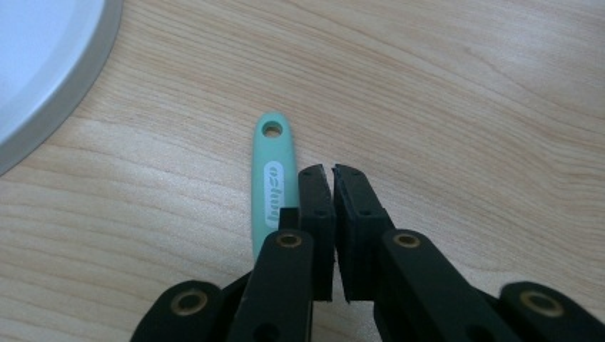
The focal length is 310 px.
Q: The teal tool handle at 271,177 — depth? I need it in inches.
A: 4.5 in
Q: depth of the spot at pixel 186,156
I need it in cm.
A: 12.4 cm
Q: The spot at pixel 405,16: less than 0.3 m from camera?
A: Yes
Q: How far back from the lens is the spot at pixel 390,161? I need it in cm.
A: 12.7 cm
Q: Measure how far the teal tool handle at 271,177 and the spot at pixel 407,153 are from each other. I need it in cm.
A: 5.7 cm
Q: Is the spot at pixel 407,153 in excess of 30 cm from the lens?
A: No
